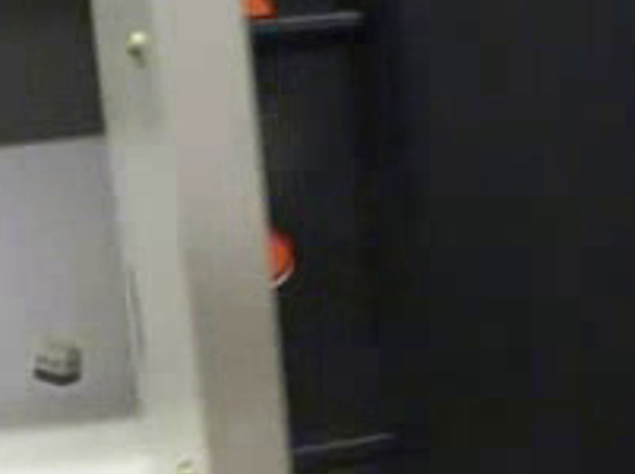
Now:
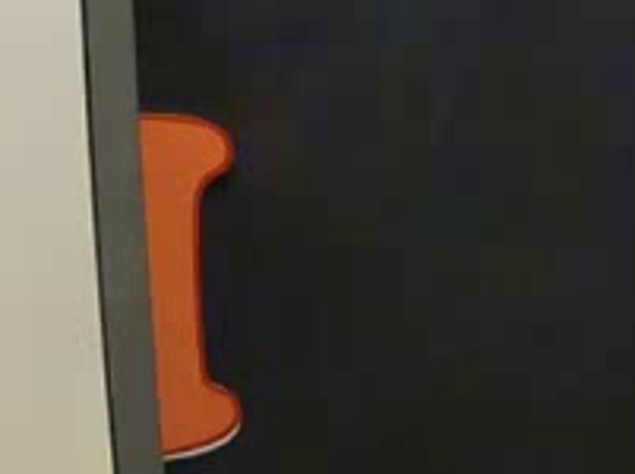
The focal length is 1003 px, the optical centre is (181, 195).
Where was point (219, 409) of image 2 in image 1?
[279, 252]
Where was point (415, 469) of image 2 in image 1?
[466, 333]
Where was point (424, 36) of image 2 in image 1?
out of view
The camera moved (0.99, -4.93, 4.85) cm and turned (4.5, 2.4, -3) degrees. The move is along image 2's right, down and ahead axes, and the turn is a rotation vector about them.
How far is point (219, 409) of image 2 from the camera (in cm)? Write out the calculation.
In image 1: (279, 252)
Lens distortion: too large to triangulate
Depth ≈ 84.8 cm
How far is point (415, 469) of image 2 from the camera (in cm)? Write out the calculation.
In image 1: (466, 333)
Lens distortion: too large to triangulate
Depth ≈ 87.3 cm
